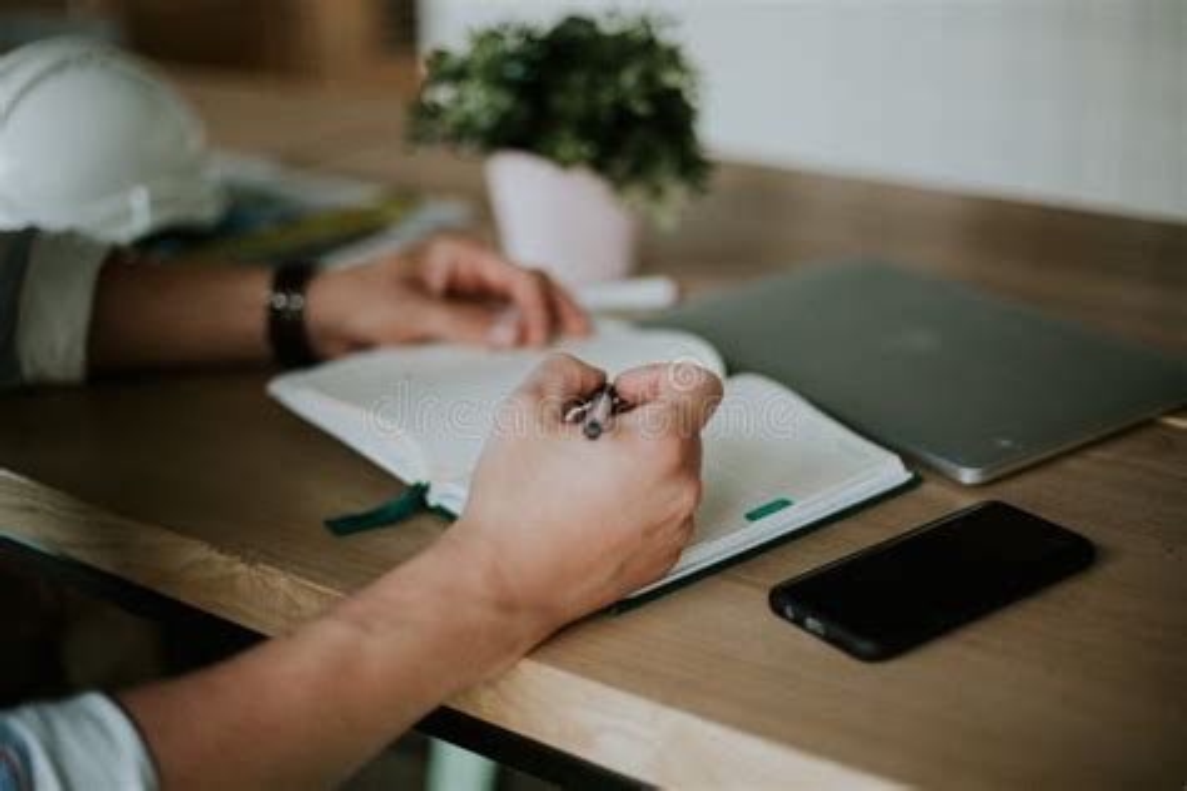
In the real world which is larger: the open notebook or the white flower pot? the open notebook
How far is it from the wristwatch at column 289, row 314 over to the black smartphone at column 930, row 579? 39.5 centimetres
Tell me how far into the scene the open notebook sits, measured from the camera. 99.7 centimetres
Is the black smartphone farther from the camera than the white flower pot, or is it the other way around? the white flower pot
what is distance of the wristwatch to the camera 108.7 centimetres
